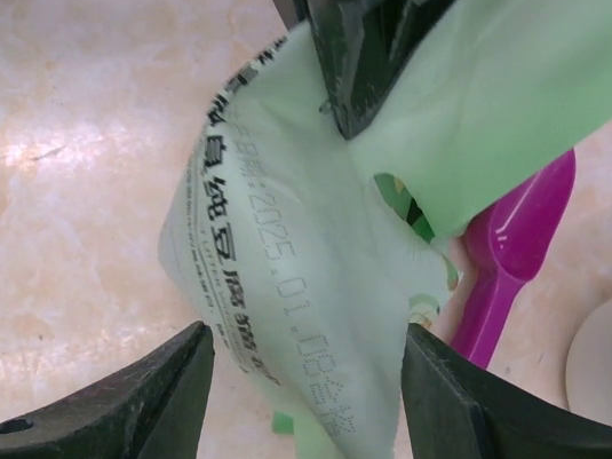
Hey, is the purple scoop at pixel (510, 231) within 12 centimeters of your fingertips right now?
no
